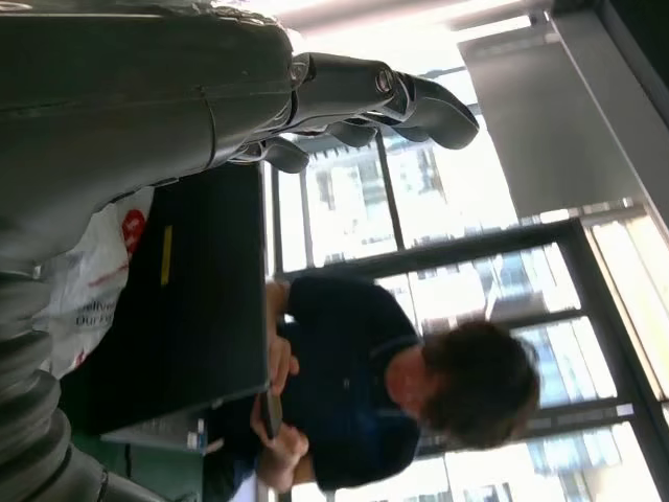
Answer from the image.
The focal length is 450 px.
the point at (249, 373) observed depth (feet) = 1.3
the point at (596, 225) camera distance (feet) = 10.3
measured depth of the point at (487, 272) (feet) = 10.6
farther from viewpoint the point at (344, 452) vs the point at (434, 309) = point at (434, 309)
